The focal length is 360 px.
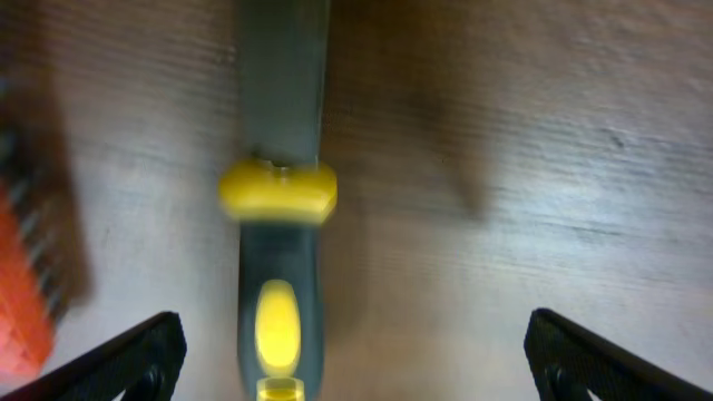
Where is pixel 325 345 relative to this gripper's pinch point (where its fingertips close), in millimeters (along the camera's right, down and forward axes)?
(-12, 22, 44)

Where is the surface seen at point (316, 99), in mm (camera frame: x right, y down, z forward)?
(-9, -22, 77)

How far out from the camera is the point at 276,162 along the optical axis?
0.273 feet

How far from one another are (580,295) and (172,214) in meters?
0.131

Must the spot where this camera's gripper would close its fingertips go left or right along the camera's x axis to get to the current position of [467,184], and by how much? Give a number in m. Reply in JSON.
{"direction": "right", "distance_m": 0.029}

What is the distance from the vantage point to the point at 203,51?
0.073 metres

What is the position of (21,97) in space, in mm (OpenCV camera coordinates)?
(-74, -23, 79)

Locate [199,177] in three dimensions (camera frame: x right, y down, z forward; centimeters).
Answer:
(-4.0, -0.6, 9.2)

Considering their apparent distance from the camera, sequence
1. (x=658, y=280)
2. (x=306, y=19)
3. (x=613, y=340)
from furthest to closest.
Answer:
(x=613, y=340)
(x=658, y=280)
(x=306, y=19)

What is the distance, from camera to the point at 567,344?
7.7cm

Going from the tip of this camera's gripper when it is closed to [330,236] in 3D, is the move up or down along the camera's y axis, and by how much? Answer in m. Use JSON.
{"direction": "up", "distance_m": 0.024}

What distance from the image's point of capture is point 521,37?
71mm

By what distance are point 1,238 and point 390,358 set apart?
5.11 inches

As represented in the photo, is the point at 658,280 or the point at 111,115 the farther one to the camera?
the point at 658,280

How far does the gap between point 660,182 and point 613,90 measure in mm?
33

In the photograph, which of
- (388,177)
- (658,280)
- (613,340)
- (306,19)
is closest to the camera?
(306,19)

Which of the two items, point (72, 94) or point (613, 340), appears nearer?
point (72, 94)

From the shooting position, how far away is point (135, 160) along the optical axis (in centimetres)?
8.9

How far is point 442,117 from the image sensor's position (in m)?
0.082

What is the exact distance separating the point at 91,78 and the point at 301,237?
0.057m

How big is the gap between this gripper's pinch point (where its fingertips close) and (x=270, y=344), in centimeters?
2.4

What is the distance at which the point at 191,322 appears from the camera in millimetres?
131

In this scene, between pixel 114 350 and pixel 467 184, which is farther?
pixel 467 184

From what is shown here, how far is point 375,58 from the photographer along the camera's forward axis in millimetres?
74

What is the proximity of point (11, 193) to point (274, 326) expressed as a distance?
0.076m

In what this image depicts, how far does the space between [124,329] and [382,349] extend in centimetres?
9.8

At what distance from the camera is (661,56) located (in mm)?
73
